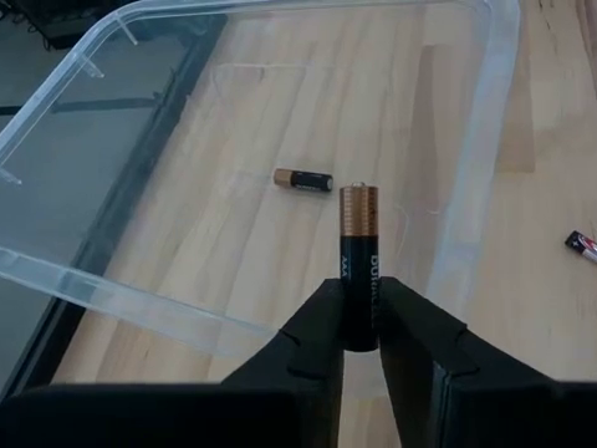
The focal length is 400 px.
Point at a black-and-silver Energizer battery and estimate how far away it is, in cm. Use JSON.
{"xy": [578, 243], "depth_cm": 25.1}
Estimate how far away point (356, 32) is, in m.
0.424
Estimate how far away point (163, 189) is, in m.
0.383
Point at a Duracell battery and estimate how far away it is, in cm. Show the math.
Position in the image: (357, 194)
Edges: (359, 183), (359, 351)
Size in pixels = 351 - 183 = 168 px
Physical size ≈ 4.3 cm
Distance = focal length × physical size / size in pixels = 400 × 4.3 / 168 = 10.2 cm
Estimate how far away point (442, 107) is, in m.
0.342
